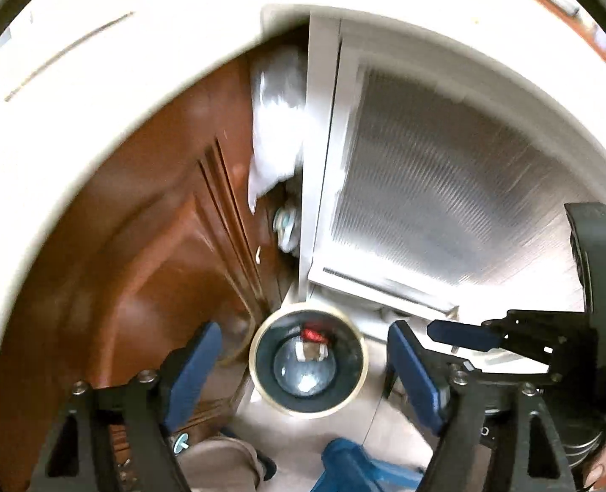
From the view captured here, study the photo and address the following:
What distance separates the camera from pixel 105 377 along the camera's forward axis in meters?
0.118

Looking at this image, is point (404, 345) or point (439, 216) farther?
point (439, 216)

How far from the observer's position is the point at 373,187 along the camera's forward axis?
0.251m

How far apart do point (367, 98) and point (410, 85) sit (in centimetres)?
3.6

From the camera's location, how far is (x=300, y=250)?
1.397 ft

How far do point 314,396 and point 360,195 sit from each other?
0.579 meters

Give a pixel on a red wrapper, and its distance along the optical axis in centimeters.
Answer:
[313, 334], 67.7 centimeters

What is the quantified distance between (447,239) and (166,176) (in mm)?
283

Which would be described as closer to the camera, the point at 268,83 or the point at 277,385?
the point at 268,83

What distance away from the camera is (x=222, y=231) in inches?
9.64

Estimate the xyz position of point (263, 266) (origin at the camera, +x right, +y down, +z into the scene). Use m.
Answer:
(-0.062, 0.033, 0.406)

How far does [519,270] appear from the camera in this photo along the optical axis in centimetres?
24.9

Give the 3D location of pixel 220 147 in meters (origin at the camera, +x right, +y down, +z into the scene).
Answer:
(-0.062, -0.075, 0.180)

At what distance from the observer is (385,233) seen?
30.5 centimetres

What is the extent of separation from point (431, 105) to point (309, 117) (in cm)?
9.5

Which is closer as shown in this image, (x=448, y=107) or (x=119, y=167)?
(x=119, y=167)

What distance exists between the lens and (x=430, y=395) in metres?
0.063

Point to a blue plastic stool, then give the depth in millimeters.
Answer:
[344, 473], 421 millimeters

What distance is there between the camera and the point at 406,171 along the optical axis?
0.710 ft

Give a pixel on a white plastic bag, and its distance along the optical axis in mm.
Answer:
(277, 139), 196 mm

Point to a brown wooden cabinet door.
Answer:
(141, 274)
